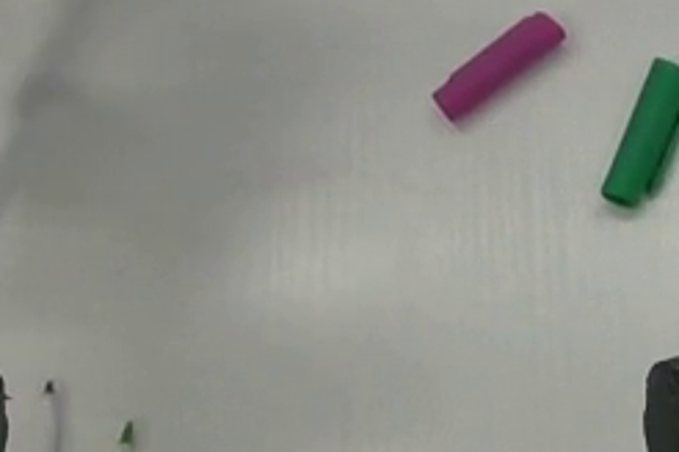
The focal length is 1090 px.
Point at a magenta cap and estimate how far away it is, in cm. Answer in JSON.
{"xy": [536, 34], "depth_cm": 31.6}
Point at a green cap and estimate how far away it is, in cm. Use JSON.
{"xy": [663, 103], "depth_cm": 29.8}
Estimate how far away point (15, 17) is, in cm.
39.6
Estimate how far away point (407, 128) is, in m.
0.332
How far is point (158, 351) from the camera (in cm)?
33.9
